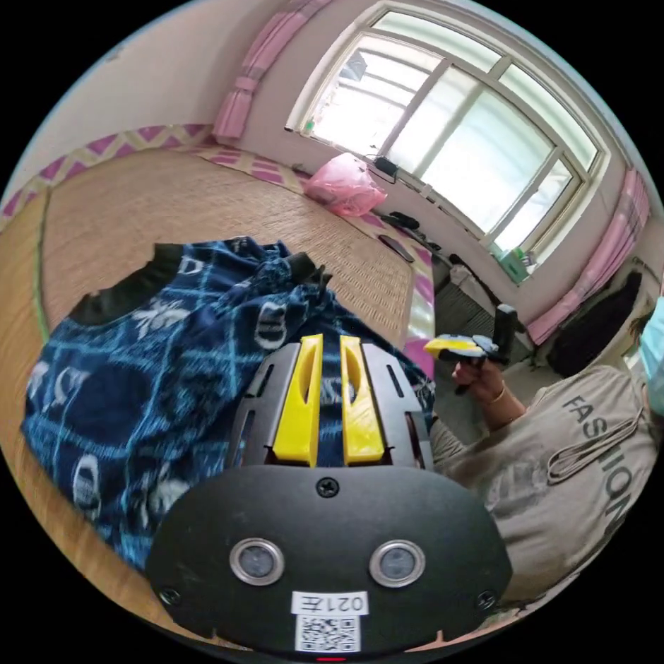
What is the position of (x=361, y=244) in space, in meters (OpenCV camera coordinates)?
(0.093, -0.278, 0.598)

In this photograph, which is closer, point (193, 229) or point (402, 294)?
point (193, 229)

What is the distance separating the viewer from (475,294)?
3.410 feet

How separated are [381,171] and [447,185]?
1.490 feet

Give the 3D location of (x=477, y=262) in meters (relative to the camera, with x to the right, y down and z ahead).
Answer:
(0.923, -0.446, 1.020)

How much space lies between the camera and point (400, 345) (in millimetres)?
380

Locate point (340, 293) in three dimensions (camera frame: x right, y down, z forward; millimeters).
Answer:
(16, -75, 386)

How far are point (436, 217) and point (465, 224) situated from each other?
244 millimetres

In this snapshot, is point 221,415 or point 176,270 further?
point 176,270

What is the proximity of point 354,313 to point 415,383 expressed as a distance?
0.166 metres

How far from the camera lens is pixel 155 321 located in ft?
0.608

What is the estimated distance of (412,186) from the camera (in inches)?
39.17

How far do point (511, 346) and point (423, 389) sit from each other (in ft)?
0.620

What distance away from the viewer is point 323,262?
17.10 inches

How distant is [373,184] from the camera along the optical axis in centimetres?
77.4

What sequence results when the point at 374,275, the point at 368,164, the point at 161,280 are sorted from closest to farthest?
the point at 161,280
the point at 374,275
the point at 368,164

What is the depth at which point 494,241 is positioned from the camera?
100.0cm

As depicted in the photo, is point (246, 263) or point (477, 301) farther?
point (477, 301)

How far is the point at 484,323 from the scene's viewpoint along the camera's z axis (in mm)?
1108

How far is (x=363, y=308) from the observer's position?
392 mm

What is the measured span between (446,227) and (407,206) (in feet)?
0.869

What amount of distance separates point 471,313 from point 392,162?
3.516ft

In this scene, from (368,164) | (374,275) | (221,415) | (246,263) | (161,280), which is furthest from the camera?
(368,164)
